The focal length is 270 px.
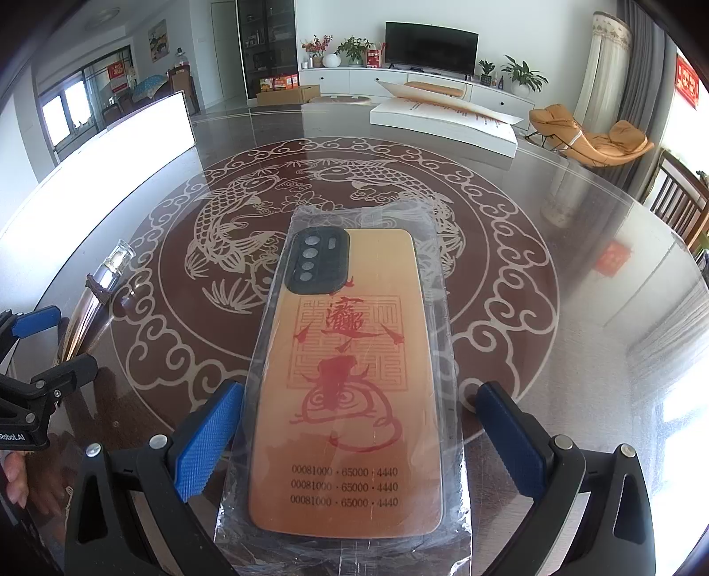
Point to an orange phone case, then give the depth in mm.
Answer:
[350,399], 93 mm

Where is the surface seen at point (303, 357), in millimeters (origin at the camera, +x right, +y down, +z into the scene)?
(-21, 21, 103)

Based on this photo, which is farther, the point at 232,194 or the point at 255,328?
the point at 232,194

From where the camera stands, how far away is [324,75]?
201.3 centimetres

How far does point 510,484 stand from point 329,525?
7.3 centimetres

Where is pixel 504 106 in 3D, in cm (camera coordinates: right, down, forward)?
(128.9, -173.9, 166.3)

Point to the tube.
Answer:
(95, 293)

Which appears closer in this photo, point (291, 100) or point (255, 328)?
point (255, 328)

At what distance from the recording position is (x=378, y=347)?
0.106 m

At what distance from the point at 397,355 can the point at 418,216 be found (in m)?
0.112

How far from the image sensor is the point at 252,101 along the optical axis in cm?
238.5

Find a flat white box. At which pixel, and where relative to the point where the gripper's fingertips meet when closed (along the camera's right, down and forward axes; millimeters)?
(443,122), offset (108, -268, 150)

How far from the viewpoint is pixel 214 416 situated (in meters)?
0.079

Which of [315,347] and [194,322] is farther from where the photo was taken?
[194,322]

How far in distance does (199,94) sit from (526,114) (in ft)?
13.980

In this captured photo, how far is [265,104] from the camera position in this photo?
216.3 centimetres

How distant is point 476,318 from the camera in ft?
0.422

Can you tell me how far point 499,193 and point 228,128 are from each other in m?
0.426

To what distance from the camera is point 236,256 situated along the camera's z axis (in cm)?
15.6

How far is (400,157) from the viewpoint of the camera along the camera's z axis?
239 millimetres
